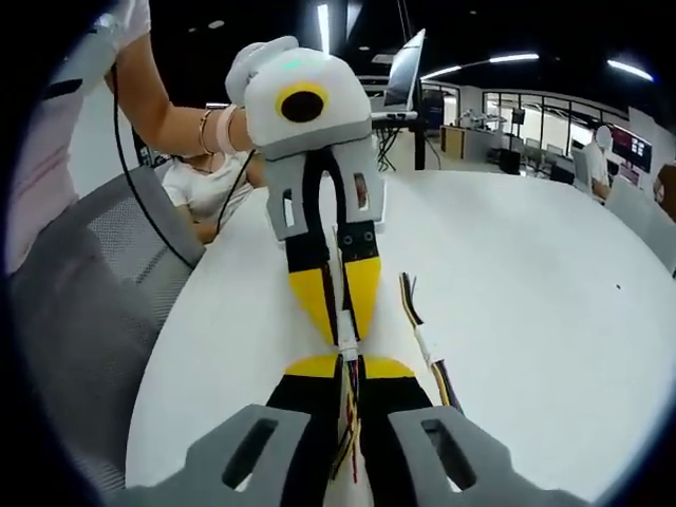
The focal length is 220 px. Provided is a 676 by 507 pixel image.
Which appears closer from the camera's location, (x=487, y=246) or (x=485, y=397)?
(x=485, y=397)

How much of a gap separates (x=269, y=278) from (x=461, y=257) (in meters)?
0.212

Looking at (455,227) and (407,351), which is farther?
(455,227)

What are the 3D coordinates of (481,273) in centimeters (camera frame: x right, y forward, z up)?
(14.3, 20.6, -1.6)

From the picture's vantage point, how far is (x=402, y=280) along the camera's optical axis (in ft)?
0.683

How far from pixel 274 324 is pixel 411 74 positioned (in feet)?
1.925

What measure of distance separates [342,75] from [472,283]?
206 millimetres

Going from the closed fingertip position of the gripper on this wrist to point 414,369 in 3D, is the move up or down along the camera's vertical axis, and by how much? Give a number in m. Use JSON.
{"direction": "down", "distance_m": 0.021}

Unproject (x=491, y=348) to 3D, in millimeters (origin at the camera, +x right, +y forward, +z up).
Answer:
(113, 136, -70)

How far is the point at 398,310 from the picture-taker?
0.181m

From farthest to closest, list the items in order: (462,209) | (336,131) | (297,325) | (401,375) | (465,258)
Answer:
(462,209)
(465,258)
(297,325)
(336,131)
(401,375)

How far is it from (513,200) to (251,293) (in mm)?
511

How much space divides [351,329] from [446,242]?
0.602 feet

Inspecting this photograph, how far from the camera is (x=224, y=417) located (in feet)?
0.349

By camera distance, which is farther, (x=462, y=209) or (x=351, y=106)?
(x=462, y=209)

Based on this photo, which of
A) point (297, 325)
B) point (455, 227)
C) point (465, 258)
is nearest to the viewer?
point (297, 325)

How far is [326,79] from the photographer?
0.086 metres

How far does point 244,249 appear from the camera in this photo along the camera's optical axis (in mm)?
278

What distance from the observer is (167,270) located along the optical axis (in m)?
0.216

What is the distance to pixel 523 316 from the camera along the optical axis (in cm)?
15.2

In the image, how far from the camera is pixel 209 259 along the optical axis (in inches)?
10.50

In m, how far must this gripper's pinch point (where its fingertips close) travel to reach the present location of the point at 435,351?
0.055

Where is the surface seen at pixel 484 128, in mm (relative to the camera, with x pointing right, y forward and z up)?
(3029, 3590, 2832)

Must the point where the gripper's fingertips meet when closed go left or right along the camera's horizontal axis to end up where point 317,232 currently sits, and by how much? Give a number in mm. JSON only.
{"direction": "left", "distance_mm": 29}

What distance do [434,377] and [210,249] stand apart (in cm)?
31.7

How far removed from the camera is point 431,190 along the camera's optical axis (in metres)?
0.408

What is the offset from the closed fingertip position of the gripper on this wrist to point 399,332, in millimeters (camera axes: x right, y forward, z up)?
(30, 35, -2)
